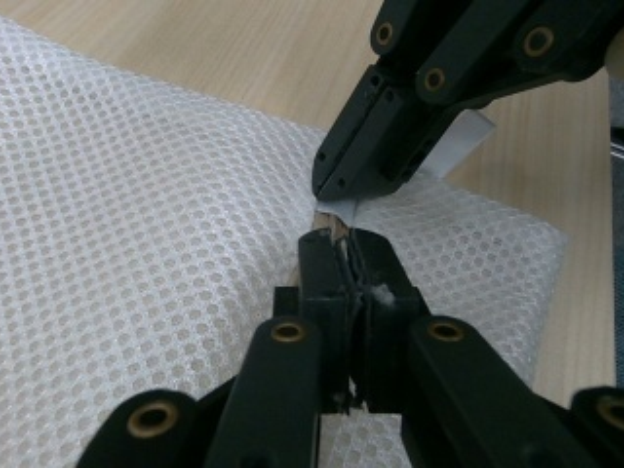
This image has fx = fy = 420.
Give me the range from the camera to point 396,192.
About 13.9 centimetres from the camera.
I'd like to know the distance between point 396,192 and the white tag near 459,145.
Straight line: 2.9 centimetres.
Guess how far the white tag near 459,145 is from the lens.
Roughly 14.5 centimetres from the viewpoint.
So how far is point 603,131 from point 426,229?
Close to 11.4 centimetres.
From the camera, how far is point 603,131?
Roughly 18.6 centimetres.
